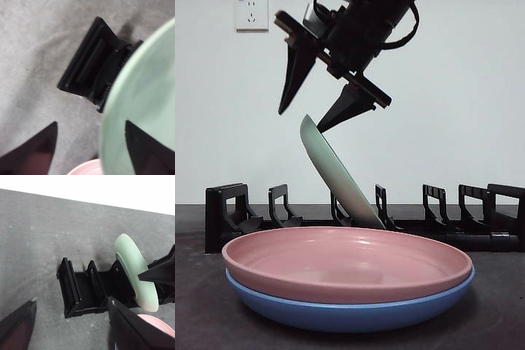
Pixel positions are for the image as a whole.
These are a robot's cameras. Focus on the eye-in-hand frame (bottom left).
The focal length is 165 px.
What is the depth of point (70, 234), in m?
0.580
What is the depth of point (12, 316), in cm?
9.3
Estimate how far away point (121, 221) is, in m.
0.725
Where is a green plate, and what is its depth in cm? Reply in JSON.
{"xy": [133, 270], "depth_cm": 33.7}
